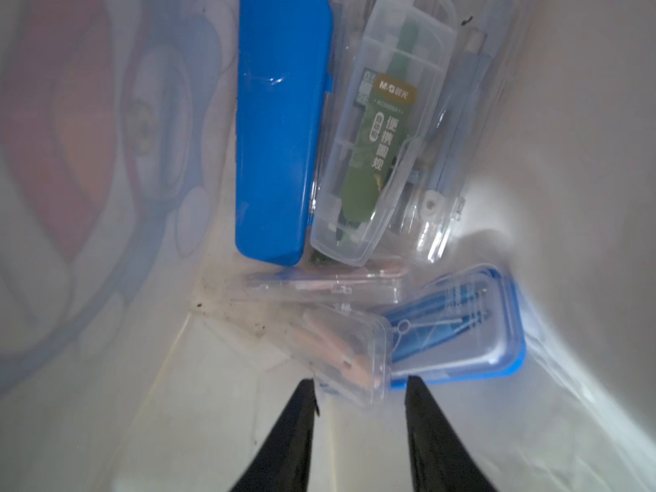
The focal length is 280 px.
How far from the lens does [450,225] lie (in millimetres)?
177

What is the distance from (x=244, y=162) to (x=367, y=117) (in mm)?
81

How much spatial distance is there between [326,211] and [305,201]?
14mm

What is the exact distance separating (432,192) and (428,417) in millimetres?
136

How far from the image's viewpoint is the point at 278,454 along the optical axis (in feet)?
0.22

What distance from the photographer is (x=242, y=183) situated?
18.4 centimetres

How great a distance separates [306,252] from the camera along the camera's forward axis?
7.74 inches

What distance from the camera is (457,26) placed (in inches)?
5.88

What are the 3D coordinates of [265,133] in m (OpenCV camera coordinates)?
(-0.037, -0.064, 0.171)

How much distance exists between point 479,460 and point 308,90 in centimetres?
21.1

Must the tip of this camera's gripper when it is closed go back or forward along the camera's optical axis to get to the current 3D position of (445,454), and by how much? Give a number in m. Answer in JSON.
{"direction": "back", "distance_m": 0.032}

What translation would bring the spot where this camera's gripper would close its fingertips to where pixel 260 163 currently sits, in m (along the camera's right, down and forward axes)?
(-0.051, -0.098, 0.082)

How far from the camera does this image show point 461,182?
0.550 ft

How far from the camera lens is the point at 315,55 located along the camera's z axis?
0.15 m

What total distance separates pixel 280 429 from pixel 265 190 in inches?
5.32

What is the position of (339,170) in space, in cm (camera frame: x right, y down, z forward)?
(0.8, -4.3, 16.8)

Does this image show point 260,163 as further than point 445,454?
Yes

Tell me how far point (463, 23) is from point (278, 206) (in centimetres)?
14.6

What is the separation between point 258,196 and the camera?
0.18 meters

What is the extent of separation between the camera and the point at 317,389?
0.593ft

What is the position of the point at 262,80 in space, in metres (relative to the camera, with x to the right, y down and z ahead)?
(-0.037, -0.090, 0.164)
